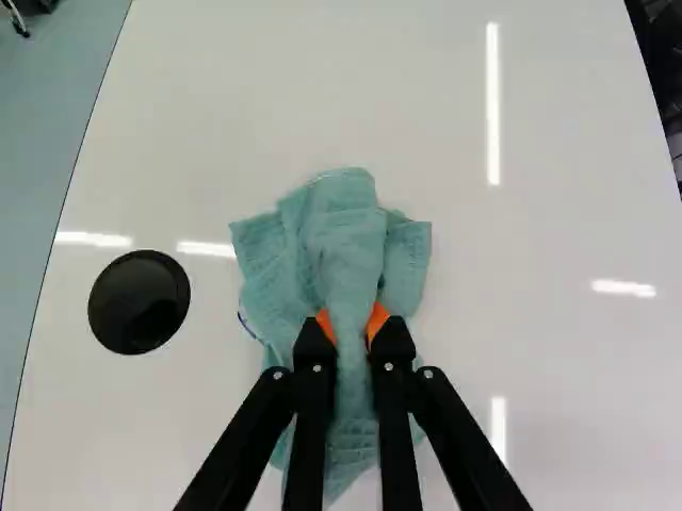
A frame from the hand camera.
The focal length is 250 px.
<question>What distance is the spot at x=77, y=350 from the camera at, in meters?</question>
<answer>about 0.210 m</answer>
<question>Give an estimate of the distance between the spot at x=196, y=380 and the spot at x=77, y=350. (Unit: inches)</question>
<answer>about 4.3 in</answer>
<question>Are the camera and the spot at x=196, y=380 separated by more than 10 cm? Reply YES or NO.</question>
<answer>YES</answer>
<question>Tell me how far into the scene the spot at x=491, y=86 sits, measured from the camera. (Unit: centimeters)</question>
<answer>about 26.2 cm</answer>
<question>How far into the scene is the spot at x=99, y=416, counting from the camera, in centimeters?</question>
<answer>about 19.9 cm</answer>
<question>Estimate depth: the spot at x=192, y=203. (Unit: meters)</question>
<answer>about 0.236 m</answer>
